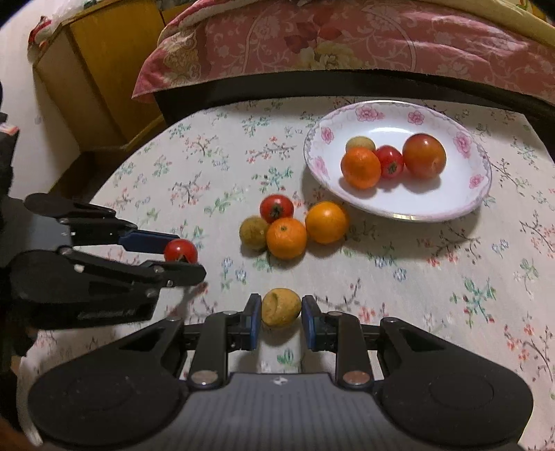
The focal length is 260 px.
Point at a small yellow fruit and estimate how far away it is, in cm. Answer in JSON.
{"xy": [281, 307], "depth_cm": 13.5}
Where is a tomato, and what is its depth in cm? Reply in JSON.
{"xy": [276, 208], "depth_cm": 20.5}
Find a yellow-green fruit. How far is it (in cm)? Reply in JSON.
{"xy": [253, 232], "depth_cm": 20.1}
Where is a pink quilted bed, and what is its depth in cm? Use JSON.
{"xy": [347, 41], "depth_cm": 25.2}
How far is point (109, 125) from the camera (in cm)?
65.2
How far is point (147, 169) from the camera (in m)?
0.329
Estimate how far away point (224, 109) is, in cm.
37.8
